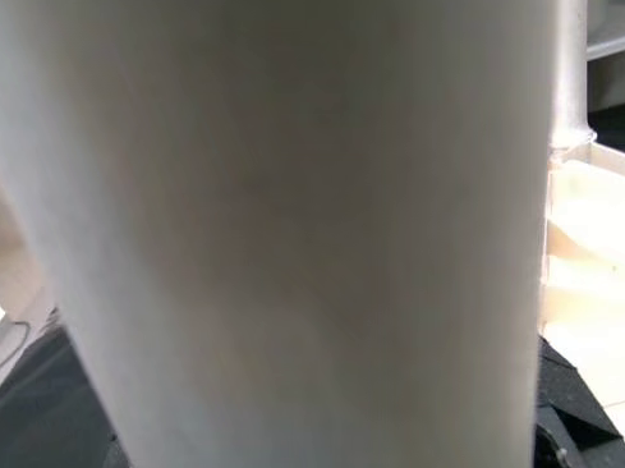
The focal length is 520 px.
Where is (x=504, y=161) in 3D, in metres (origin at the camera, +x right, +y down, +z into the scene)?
(0.017, -0.006, 0.047)

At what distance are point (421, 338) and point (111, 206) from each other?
0.031 metres

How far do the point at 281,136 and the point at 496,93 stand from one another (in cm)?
1.9

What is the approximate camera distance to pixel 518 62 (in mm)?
45

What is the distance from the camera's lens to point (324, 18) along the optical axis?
40 mm

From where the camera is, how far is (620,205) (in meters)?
0.389

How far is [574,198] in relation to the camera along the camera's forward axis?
41.7 centimetres

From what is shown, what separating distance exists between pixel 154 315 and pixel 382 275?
0.022m

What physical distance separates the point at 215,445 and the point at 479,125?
4.1 centimetres

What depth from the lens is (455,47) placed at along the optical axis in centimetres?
4.3

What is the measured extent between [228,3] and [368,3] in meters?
0.011

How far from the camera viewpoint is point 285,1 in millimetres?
39

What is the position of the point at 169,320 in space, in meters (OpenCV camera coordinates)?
(-0.014, 0.008, 0.049)

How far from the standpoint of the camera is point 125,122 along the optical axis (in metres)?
0.041

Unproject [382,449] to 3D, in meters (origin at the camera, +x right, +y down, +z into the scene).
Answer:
(0.007, 0.023, 0.055)

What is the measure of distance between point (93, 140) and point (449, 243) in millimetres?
32

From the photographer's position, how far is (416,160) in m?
0.044

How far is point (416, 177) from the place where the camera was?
4.5 cm
